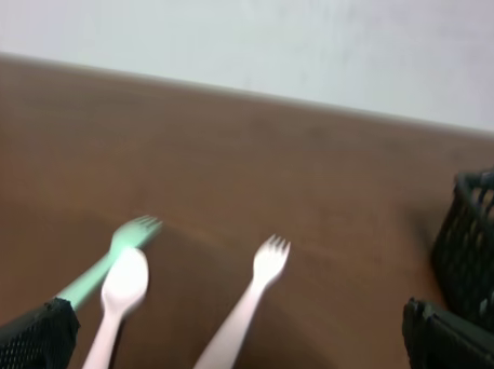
Q: Would the gripper have to move left or right to meet the white serving spoon at x=123, y=287?
A: left
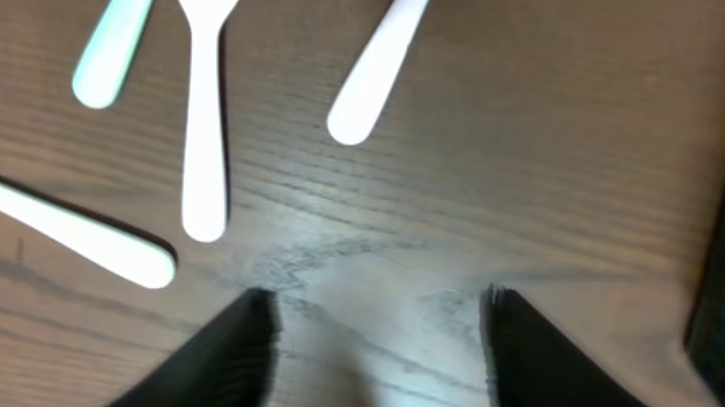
Q: Would the gripper have to move left or right to meet the white handle at x=116, y=249?
A: left
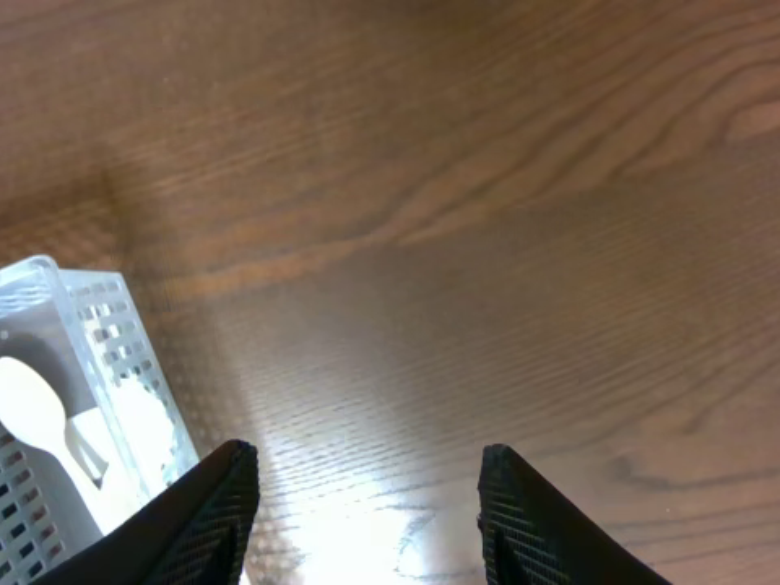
Q: Would the gripper have to move left or right to meet the spoon?
A: left
